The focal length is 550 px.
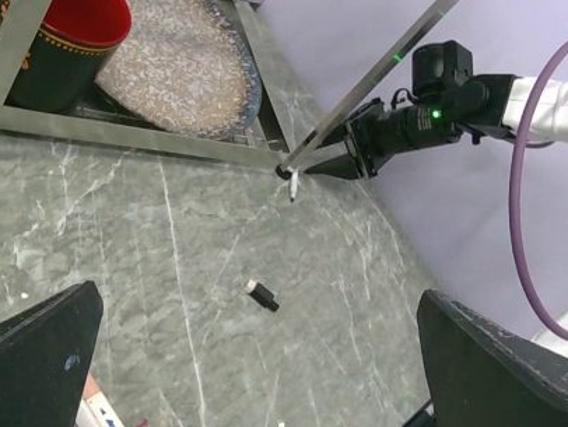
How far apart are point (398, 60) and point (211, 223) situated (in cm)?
27.1

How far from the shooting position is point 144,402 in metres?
0.415

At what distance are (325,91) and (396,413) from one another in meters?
0.575

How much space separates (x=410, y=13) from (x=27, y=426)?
2.840 ft

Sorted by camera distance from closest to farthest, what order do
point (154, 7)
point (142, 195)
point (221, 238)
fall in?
point (142, 195) < point (221, 238) < point (154, 7)

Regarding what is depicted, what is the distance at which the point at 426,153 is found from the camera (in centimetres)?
87.1

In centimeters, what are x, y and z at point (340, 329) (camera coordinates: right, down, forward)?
(6.4, 13.1, 61.5)

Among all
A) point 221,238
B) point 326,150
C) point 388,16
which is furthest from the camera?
point 388,16

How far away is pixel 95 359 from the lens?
0.411 metres

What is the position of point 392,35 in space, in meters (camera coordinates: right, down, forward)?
(0.172, -0.281, 0.879)

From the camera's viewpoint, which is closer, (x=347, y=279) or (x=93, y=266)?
(x=93, y=266)

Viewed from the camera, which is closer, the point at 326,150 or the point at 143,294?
the point at 143,294

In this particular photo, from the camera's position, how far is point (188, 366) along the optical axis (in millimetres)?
459

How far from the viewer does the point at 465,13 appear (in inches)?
31.78

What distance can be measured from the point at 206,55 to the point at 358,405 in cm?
45.1

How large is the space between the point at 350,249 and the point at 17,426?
638 mm

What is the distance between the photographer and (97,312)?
0.147m

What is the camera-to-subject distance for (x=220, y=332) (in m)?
0.502

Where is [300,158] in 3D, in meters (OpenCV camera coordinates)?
(0.021, -0.069, 0.707)

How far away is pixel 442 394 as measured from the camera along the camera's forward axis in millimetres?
124

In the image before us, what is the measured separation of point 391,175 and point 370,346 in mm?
365

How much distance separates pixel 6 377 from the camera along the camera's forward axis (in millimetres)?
97
